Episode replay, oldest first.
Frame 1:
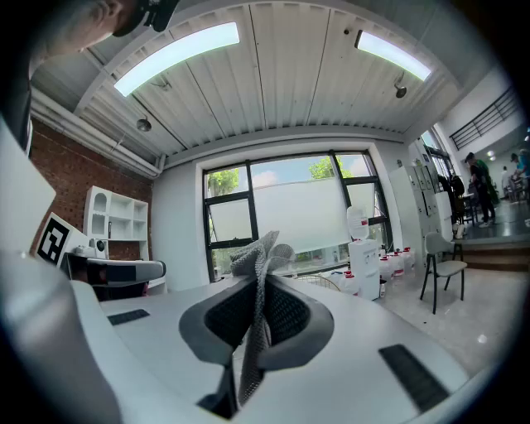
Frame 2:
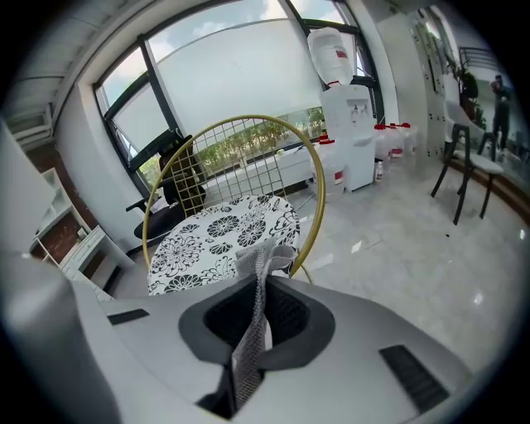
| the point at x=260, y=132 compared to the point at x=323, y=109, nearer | point at x=323, y=109 |
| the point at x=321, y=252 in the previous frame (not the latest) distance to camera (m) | 2.0 |
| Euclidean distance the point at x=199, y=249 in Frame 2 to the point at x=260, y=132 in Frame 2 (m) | 1.4 |
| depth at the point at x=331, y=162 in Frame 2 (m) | 0.8 |
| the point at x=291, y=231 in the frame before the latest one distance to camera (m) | 2.1 |
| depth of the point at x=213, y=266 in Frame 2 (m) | 0.3 |
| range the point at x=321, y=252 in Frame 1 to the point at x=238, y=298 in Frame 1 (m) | 2.2 |
